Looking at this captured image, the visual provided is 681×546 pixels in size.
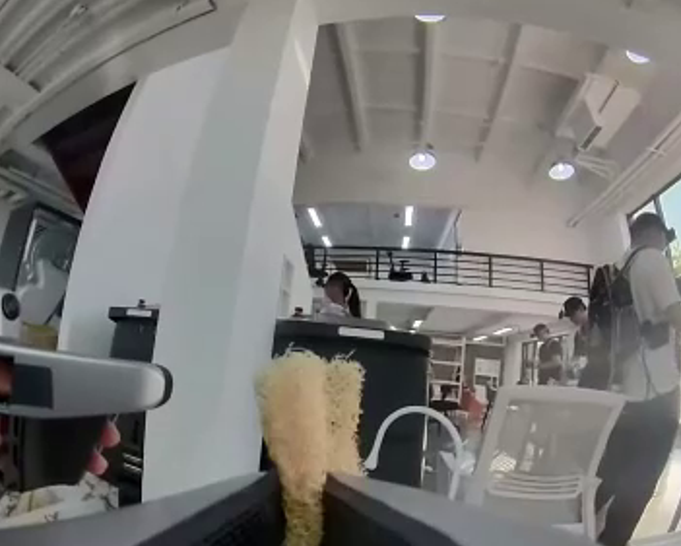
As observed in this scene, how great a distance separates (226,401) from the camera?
21.07 inches

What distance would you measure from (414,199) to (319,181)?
85.08 inches

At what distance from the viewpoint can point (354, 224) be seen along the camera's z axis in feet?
22.67

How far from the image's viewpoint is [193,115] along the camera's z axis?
4.925ft

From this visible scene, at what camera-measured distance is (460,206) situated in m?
6.19

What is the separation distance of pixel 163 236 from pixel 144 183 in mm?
289

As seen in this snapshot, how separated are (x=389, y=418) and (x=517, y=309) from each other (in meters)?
6.06

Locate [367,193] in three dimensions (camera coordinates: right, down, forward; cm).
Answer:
(60.9, -175.8, 650.6)

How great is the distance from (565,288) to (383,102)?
5.27 meters

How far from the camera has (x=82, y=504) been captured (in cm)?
38.2

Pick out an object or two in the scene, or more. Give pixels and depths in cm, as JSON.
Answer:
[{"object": "sponge", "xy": [307, 422], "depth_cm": 8.7}]

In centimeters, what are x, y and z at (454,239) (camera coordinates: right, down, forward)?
(250.9, -75.8, 637.7)

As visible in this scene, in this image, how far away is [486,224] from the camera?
20.154 feet

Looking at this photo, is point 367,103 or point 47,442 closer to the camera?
point 47,442

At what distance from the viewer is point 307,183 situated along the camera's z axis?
6804 mm

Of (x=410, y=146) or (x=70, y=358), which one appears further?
(x=410, y=146)

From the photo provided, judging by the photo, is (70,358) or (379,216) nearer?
(70,358)

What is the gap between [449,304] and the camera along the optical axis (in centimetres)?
591.5
